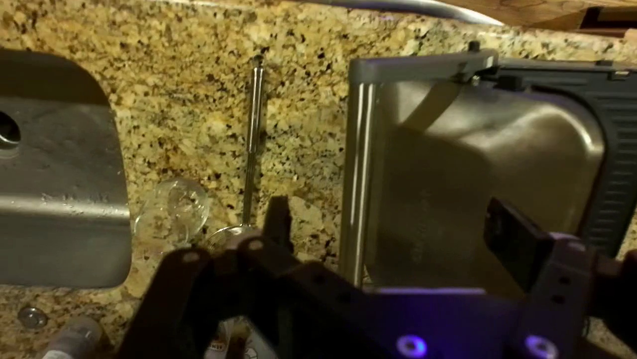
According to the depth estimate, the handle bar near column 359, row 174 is 242 mm from the camera.
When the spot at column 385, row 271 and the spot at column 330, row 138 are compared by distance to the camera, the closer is the spot at column 385, row 271.
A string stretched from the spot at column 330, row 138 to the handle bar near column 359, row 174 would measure 302 mm.
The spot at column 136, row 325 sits 82 mm from the camera.
